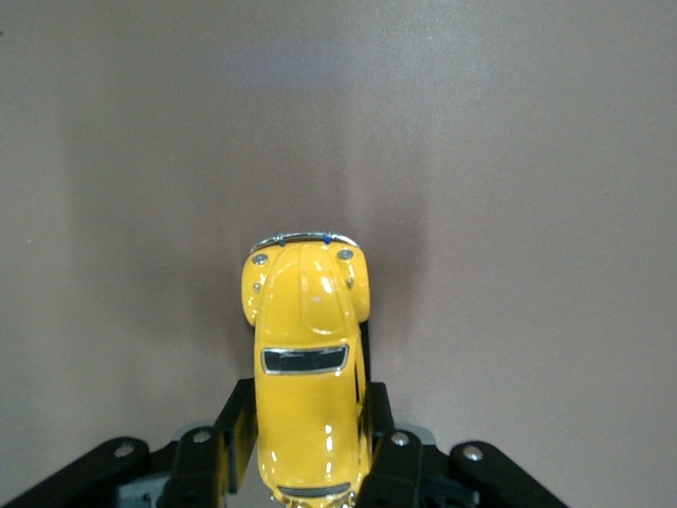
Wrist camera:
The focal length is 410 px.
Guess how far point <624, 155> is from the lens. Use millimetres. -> around 157mm
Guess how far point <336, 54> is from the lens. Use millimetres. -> around 151mm
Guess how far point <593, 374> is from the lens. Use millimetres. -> around 168mm
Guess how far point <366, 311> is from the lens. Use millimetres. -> around 146mm
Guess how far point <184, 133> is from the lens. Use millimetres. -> around 154mm
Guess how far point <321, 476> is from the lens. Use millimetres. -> around 134mm
